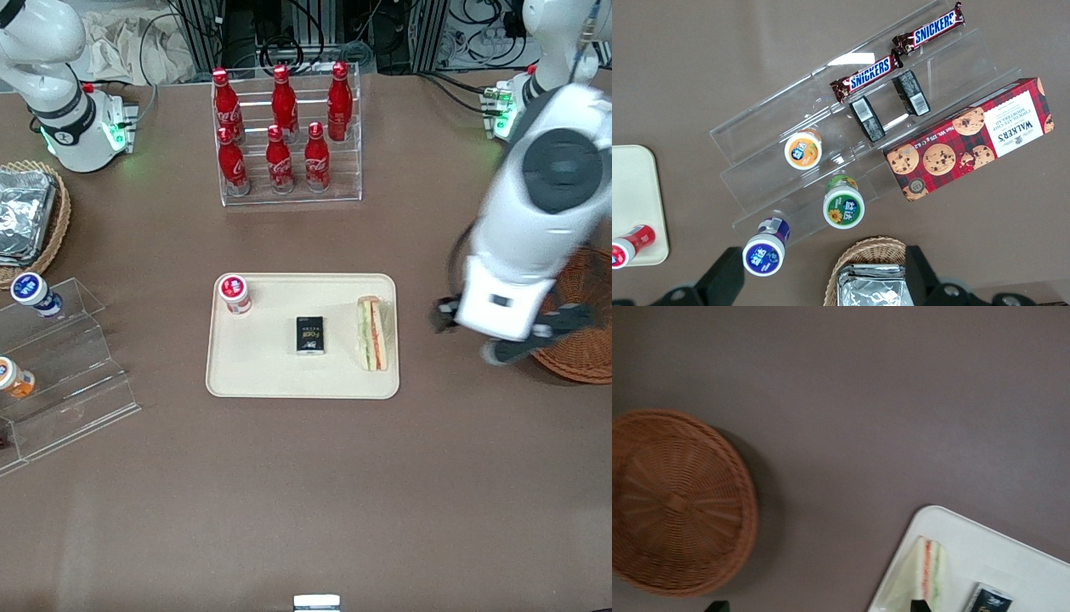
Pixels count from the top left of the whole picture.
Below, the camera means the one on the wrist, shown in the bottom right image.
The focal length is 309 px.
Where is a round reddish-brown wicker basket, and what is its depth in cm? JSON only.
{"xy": [675, 502], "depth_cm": 51.3}
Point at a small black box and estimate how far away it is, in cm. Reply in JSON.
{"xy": [987, 608], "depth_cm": 47.9}
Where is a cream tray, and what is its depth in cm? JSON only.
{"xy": [1056, 581], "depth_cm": 49.8}
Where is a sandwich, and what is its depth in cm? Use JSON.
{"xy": [921, 578], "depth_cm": 51.3}
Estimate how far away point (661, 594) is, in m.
0.50
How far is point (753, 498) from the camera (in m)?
0.46
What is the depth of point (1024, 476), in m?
0.48
